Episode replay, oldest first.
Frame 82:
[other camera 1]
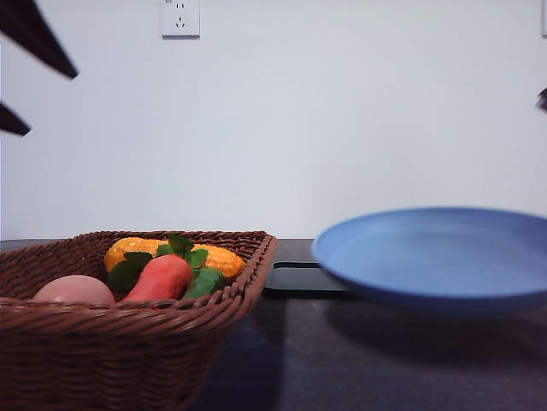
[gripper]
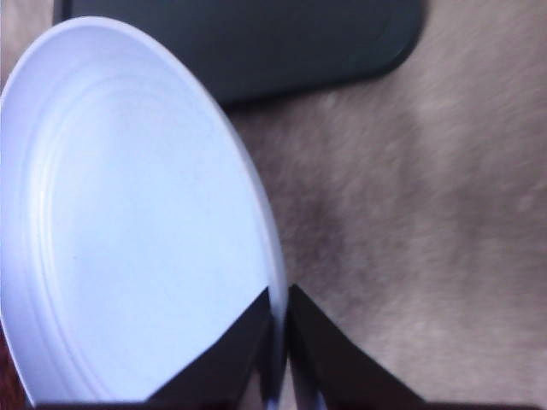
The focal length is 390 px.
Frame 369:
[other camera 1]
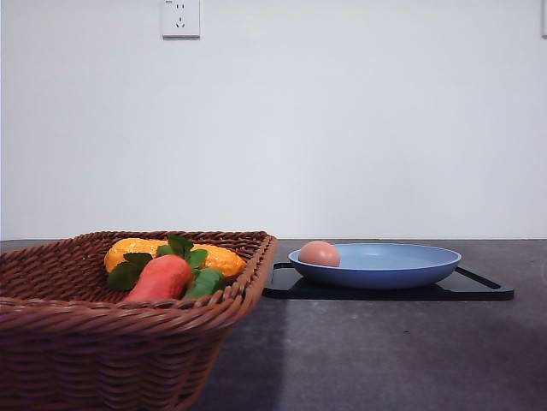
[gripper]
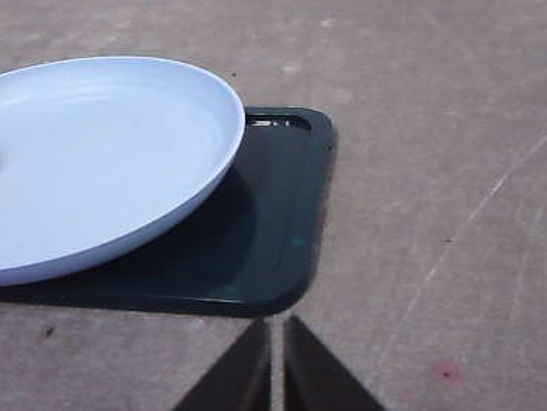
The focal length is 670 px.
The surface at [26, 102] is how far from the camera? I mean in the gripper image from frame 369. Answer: 40.6 centimeters
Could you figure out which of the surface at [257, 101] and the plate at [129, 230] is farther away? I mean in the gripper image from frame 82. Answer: the surface at [257, 101]
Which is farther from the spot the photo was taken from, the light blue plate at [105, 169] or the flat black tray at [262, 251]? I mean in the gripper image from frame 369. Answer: the light blue plate
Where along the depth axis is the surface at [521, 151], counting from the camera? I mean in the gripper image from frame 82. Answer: 14.8 centimeters
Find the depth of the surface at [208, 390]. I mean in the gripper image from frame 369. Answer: 9.4 centimeters
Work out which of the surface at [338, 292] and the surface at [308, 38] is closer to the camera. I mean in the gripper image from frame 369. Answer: the surface at [338, 292]
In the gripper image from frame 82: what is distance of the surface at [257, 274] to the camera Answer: 12.6 centimeters
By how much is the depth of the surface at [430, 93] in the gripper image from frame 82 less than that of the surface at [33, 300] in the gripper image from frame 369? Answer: 12.8 centimeters
